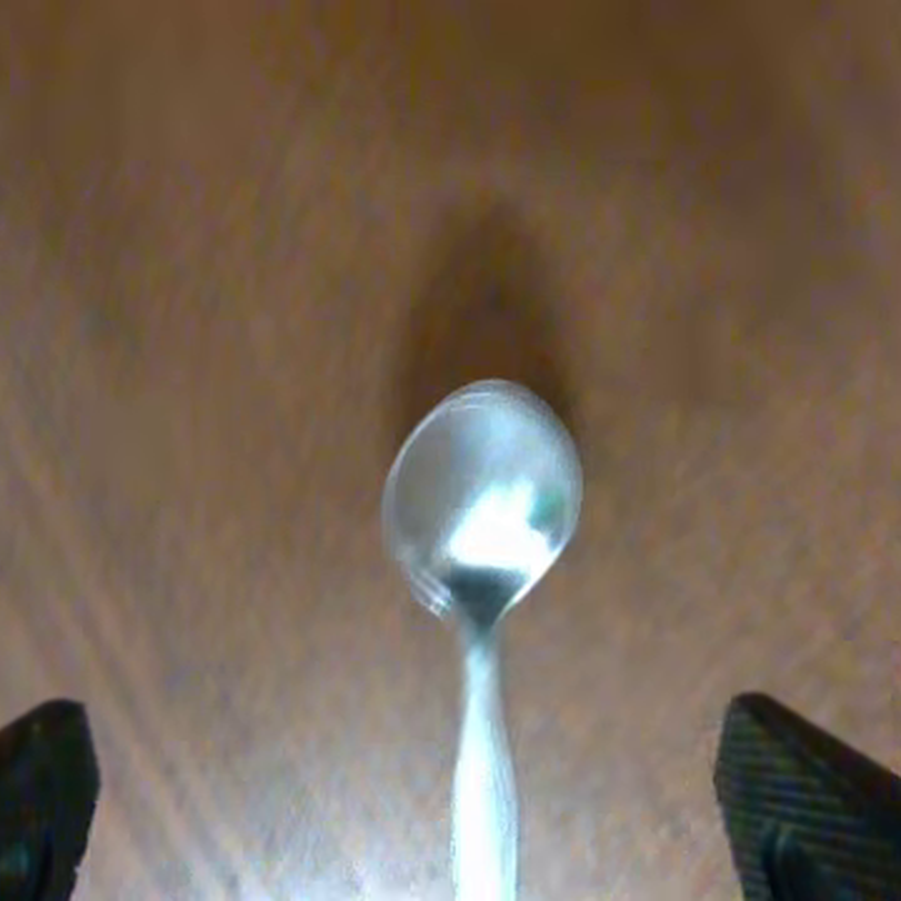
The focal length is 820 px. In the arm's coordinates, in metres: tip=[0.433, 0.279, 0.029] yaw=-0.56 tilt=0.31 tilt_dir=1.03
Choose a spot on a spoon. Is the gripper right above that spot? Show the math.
Spoon: at (486, 476)
Where the gripper would land: (409, 623)
Gap right in the picture ≈ 0.012 m
Gap up in the picture ≈ 0.025 m
Picture right, in the arm's axes = (cos(yaw), sin(yaw)) = (cos(-0.56), sin(-0.56)) = (0.847, -0.531)
Picture up, in the arm's axes = (-sin(yaw), cos(yaw)) = (0.531, 0.847)
Move = gap right · picture right + gap up · picture up = 0.012 · (0.847, -0.531) + 0.025 · (0.531, 0.847) = (0.023, 0.015) m
Target = tip + move = (0.433, 0.279) + (0.023, 0.015) = (0.456, 0.294) m
Length of the move = √(0.023² + 0.015²) = 0.027 m
Lined up (within 0.02 m)? 0.027 ≥ 0.02, so no
